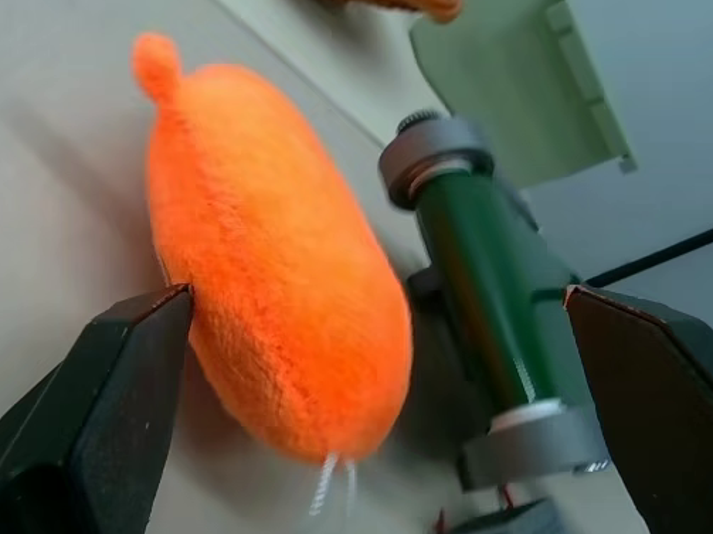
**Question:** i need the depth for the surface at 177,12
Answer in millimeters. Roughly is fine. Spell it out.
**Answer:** two hundred two millimetres

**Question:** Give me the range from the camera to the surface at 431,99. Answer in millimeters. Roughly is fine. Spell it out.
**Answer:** five hundred thirty-nine millimetres

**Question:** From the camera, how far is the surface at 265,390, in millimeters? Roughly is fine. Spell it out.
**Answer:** one hundred four millimetres

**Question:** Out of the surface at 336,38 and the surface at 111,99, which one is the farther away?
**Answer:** the surface at 336,38

